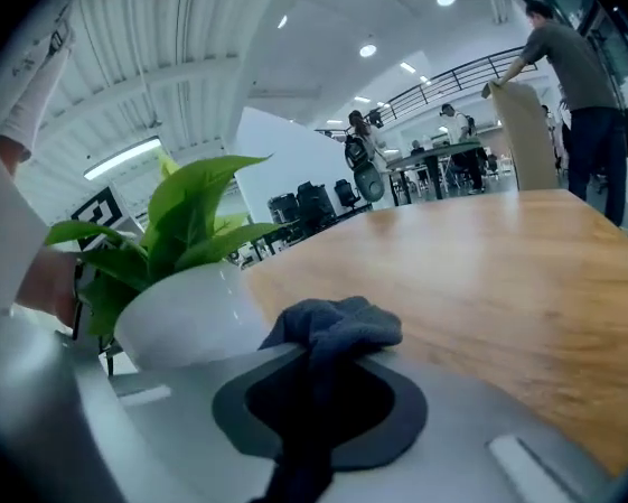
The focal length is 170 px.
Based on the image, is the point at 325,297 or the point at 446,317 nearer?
the point at 446,317

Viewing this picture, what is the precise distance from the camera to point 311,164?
4233mm

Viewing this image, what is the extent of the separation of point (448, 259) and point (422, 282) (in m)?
0.08

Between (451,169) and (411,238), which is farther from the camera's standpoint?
(451,169)

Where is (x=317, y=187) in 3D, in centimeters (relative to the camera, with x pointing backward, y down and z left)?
(-350.7, -136.9, -6.1)

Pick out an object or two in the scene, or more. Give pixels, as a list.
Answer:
- white flower pot (181,313)
- dark grey cloth (337,327)

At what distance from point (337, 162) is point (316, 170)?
109.9cm

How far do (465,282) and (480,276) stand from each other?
25 mm

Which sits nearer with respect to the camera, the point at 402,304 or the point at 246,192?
the point at 402,304

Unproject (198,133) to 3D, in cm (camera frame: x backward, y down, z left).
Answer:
(-238.4, -209.8, 208.3)

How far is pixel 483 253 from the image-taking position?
0.19m

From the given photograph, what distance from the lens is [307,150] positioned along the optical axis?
4163 millimetres

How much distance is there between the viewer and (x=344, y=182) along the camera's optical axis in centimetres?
480.3

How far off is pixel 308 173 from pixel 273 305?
14.309 feet

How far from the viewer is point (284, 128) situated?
3746 mm

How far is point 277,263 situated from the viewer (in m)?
0.62

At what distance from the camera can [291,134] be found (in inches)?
151.87

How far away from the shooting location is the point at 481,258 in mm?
183
